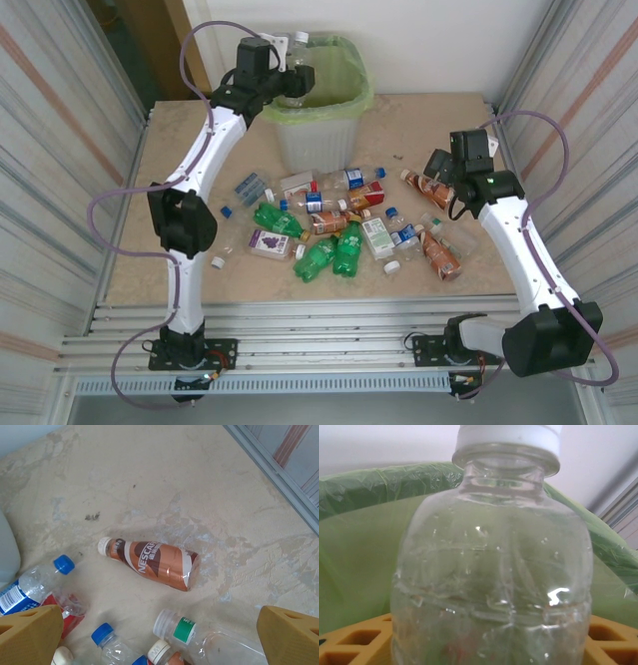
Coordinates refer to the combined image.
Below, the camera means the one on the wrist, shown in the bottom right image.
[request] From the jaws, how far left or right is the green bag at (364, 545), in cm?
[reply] 9.7 to the left
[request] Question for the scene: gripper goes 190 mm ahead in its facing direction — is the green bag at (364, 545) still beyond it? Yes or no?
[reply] no
